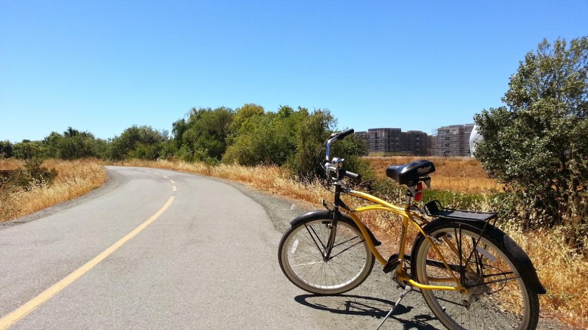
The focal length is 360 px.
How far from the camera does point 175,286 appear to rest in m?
3.92

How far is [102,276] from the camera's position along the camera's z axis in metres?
4.27

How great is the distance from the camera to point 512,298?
2.94m

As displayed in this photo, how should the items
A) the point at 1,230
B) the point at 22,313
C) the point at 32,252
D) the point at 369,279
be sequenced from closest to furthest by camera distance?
1. the point at 22,313
2. the point at 369,279
3. the point at 32,252
4. the point at 1,230

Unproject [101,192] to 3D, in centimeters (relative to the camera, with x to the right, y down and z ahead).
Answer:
(-830, 117, 1530)

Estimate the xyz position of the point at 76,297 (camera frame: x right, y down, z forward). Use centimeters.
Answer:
(-221, 135, 361)

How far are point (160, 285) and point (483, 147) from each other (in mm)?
8984

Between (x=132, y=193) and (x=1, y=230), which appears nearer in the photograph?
(x=1, y=230)

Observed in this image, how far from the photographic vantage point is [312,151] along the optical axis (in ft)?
54.7

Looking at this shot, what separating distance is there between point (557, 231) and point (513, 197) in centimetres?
455

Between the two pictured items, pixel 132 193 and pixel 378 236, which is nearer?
pixel 378 236

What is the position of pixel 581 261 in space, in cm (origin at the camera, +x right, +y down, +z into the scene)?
(309, 104, 382)

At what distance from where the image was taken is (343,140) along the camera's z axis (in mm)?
17891

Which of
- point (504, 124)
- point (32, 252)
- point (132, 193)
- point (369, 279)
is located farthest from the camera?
point (132, 193)

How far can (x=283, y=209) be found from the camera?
944cm

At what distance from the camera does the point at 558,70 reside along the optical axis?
30.5ft

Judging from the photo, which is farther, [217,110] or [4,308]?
[217,110]

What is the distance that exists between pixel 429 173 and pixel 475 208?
532 centimetres

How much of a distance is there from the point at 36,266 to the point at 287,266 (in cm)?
343

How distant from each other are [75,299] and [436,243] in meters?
3.48

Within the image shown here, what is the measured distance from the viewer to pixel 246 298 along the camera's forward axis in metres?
3.58

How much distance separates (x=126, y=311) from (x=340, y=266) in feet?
6.96

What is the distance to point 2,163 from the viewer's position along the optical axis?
32.8 metres
